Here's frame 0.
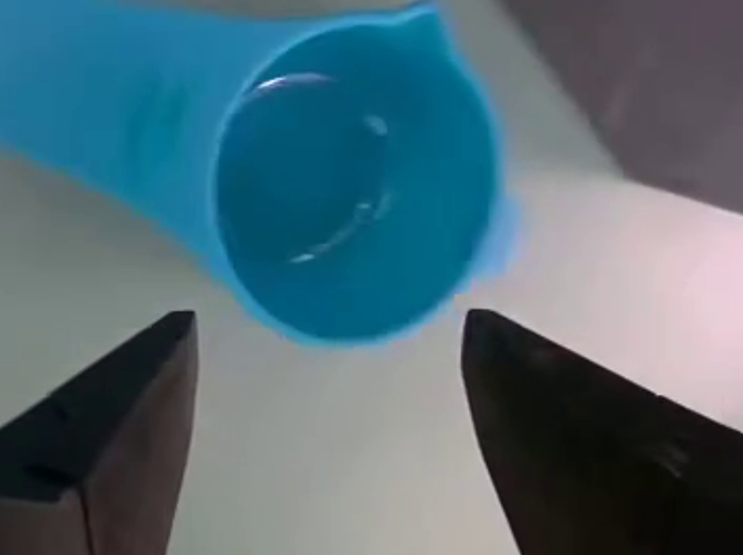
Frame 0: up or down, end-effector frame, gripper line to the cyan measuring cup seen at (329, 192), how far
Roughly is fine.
up by 3 millimeters
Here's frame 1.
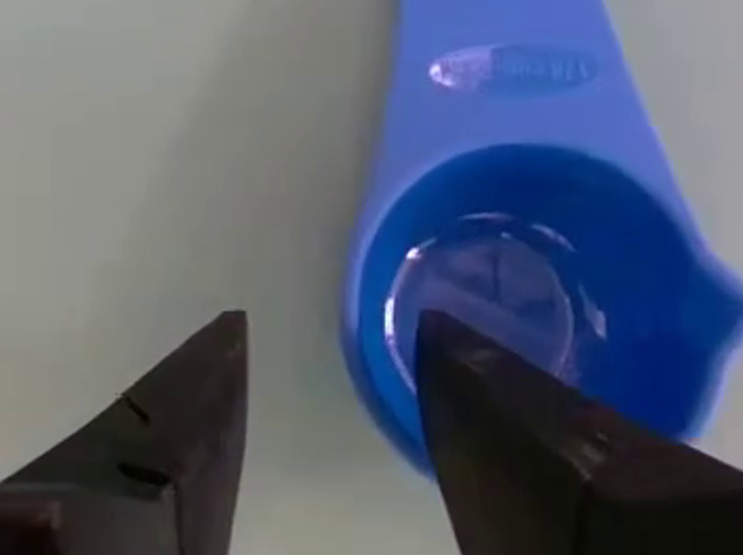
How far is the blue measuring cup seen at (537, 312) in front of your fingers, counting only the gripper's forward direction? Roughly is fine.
19 millimeters
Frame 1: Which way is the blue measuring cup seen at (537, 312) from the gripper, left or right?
right
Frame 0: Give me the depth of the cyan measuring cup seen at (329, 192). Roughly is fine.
179 millimeters
